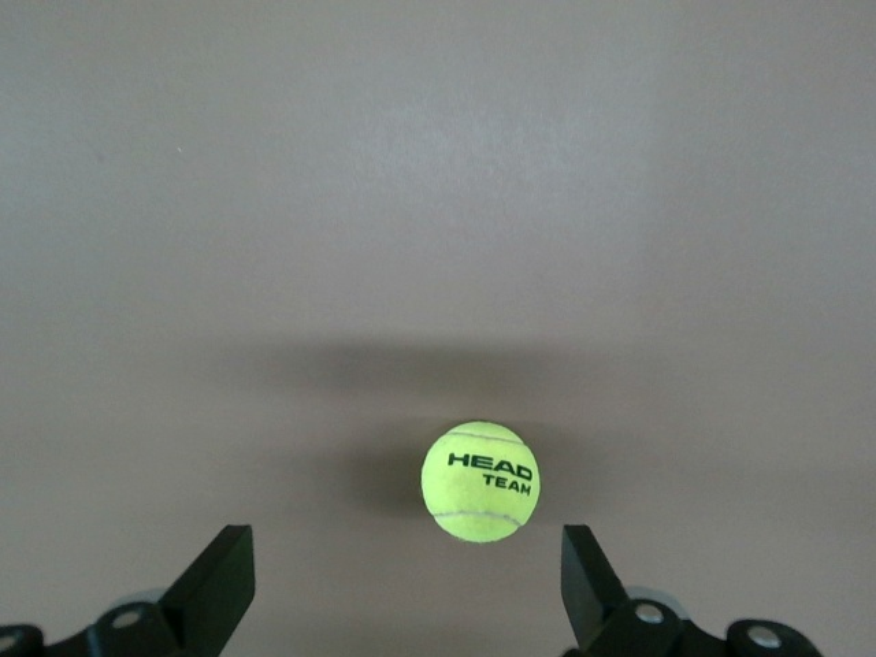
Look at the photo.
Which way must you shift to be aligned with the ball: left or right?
My answer: right.
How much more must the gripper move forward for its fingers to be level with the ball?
10.8 centimeters forward.
